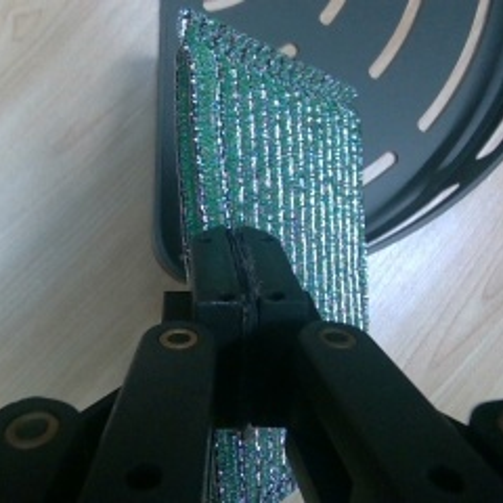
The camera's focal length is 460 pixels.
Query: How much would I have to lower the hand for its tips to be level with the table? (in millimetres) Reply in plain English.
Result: The tips are 122 mm up.
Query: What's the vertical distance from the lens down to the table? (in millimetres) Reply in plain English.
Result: It's 234 mm up.
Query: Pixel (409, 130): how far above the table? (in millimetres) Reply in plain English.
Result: It's 0 mm up.
